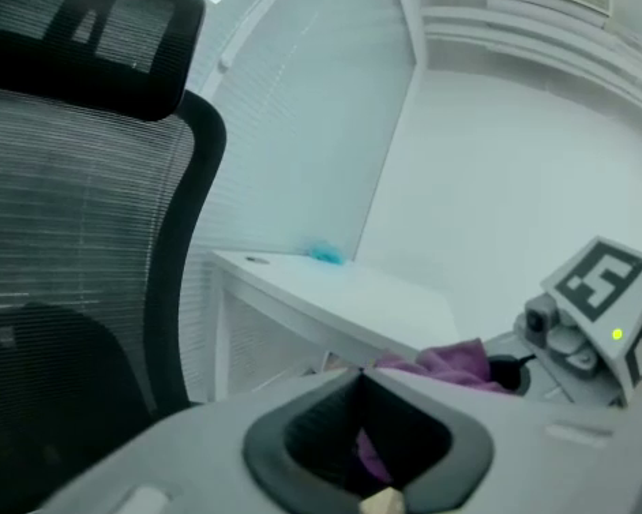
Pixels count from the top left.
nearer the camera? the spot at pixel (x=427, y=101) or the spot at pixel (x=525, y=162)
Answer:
The spot at pixel (x=525, y=162).
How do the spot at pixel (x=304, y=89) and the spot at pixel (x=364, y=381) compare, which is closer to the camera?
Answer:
The spot at pixel (x=364, y=381).
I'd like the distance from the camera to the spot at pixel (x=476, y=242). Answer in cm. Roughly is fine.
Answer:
~108 cm.
